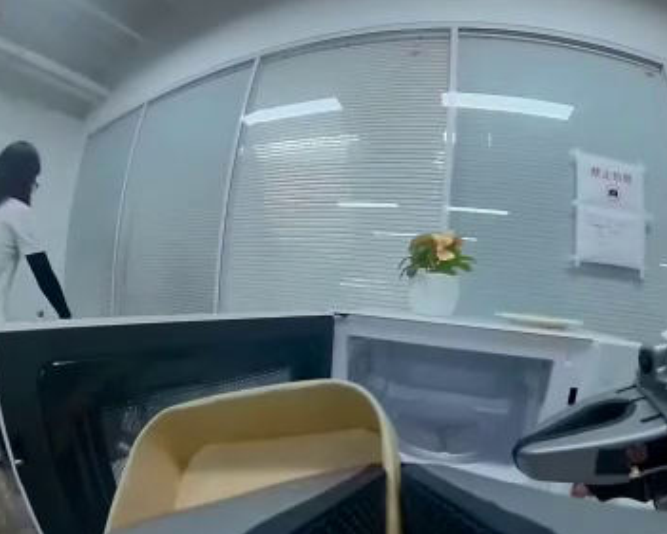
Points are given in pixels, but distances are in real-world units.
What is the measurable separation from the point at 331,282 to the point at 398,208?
0.422 meters

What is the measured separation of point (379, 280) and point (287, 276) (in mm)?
431

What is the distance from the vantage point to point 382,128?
1256 millimetres

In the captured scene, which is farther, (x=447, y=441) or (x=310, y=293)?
(x=310, y=293)

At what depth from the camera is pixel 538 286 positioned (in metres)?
0.919

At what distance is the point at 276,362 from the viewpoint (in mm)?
312

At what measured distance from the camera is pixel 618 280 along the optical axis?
2.584ft

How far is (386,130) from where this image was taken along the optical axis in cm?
124.8

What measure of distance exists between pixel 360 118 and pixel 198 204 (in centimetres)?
97.4

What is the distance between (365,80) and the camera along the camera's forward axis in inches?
52.38

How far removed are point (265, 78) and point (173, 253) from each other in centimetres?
111.2

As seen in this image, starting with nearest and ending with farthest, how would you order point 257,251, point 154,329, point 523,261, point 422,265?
point 154,329, point 422,265, point 523,261, point 257,251

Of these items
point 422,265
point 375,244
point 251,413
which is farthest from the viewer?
point 375,244

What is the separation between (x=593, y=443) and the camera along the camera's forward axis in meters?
0.102

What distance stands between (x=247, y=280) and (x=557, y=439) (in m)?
1.421

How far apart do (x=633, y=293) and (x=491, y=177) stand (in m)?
0.758

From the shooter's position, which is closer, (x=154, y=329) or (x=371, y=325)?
(x=154, y=329)

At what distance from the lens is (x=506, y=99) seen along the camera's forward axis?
1058 millimetres

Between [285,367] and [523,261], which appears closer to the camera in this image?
[285,367]

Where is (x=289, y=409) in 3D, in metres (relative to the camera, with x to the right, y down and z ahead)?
(-0.025, 0.072, 0.138)

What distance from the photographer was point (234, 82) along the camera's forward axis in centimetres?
166.8

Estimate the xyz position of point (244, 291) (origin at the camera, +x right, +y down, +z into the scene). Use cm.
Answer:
(-44.3, 11.4, 143.3)

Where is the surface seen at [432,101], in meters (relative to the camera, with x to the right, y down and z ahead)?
(0.405, -0.756, 1.184)
